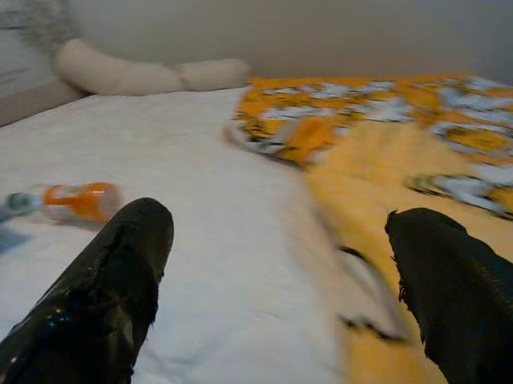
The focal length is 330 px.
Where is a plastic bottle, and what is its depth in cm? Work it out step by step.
Position in the image: (94, 202)
Endpoints: (62, 185), (62, 221)
Size in pixels = 221 - 185 = 36 px
Physical size ≈ 5.0 cm
Distance = focal length * physical size / size in pixels = 330 * 5.0 / 36 = 45.8 cm
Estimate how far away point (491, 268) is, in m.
0.07
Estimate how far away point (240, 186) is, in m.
0.52
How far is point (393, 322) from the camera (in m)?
0.24
